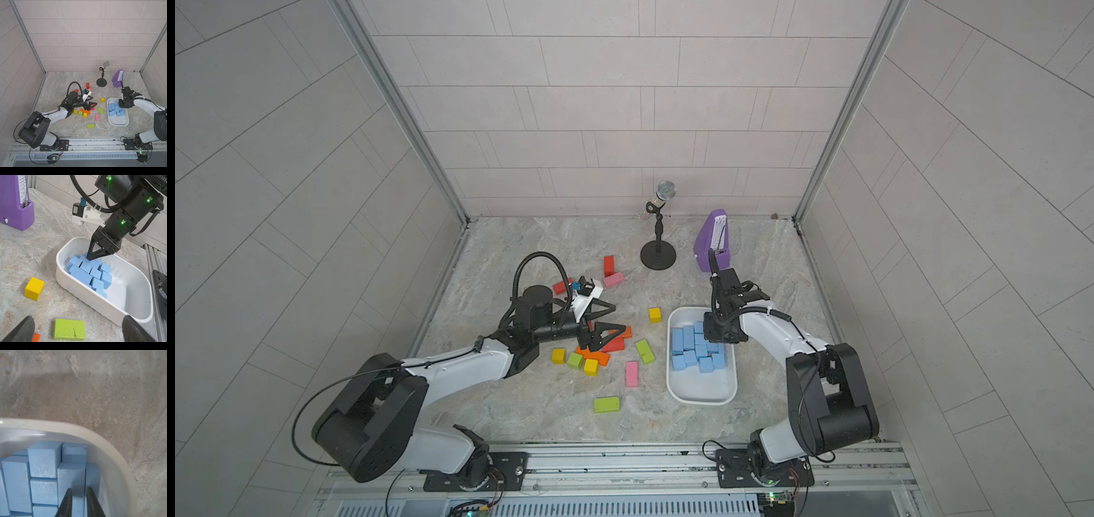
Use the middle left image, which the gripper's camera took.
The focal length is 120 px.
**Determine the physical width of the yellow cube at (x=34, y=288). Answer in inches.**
1.2 inches

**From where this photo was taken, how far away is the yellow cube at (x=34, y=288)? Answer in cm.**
23.7 centimeters

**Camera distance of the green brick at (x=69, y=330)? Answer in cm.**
21.9 centimeters

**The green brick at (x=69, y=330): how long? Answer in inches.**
2.4 inches

